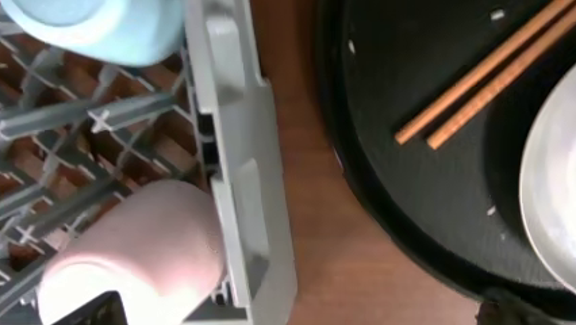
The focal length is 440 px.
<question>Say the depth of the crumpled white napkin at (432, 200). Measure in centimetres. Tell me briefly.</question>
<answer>There isn't a crumpled white napkin in this view.</answer>
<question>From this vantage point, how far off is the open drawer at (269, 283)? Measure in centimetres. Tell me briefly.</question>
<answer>I can't see the open drawer here.</answer>
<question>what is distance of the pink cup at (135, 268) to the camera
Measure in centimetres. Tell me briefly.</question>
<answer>It's 18.8 cm away.</answer>
